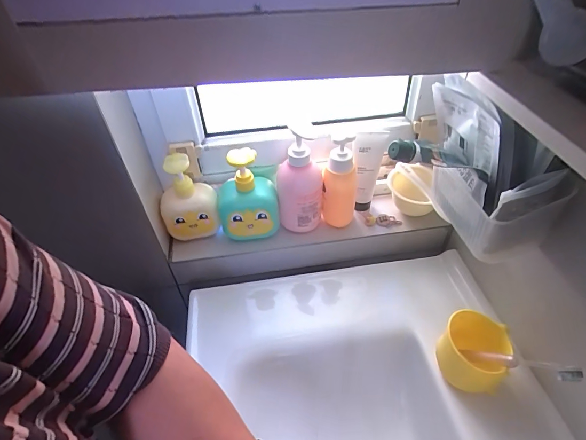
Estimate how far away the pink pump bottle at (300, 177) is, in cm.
61.4
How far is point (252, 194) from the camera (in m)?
0.58
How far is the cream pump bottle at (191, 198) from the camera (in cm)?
61.1
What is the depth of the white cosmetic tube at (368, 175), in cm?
65.6
